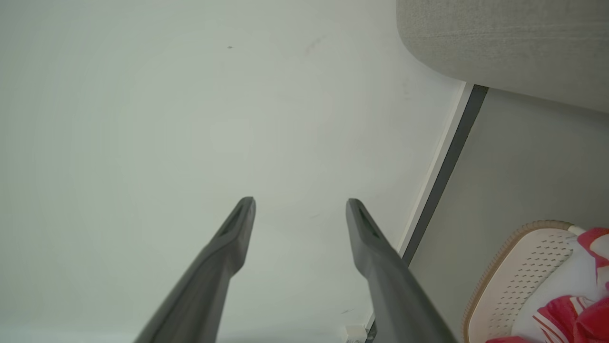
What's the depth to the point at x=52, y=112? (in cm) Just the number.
48.3
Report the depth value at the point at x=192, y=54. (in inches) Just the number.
18.2
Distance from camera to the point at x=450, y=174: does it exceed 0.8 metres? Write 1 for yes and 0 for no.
0
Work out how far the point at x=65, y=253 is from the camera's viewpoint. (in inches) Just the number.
26.3
